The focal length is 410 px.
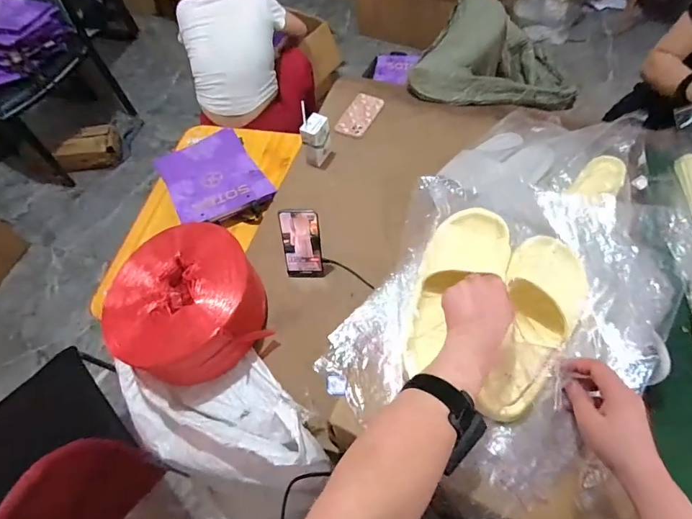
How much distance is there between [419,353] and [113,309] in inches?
21.89

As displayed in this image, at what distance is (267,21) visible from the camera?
1.593 m

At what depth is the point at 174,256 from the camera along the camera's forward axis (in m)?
0.796

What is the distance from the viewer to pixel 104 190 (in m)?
2.023

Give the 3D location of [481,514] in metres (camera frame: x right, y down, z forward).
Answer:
(0.148, 0.277, 0.443)

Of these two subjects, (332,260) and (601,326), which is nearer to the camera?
(601,326)

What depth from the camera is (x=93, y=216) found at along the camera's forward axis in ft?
6.380

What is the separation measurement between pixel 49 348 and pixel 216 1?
4.719 feet

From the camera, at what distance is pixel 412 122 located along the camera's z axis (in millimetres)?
1125

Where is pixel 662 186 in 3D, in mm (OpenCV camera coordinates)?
(779, -178, 988)

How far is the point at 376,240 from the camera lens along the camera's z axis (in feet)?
2.899

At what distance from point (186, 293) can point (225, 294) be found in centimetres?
8.4

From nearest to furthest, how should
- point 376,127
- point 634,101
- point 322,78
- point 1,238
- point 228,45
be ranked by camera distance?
point 376,127, point 634,101, point 228,45, point 1,238, point 322,78

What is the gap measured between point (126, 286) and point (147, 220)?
0.293 metres

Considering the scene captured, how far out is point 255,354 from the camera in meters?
0.789

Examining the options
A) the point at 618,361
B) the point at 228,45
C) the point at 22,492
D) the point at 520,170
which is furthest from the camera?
the point at 228,45

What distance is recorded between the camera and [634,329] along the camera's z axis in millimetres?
539

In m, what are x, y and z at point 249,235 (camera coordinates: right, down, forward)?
(-0.226, -0.056, 0.977)

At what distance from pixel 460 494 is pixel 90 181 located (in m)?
2.179

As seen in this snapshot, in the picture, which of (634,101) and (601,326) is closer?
(601,326)

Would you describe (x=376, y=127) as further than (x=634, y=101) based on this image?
No

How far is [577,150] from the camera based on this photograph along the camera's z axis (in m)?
0.940

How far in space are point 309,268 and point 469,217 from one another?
0.382 metres
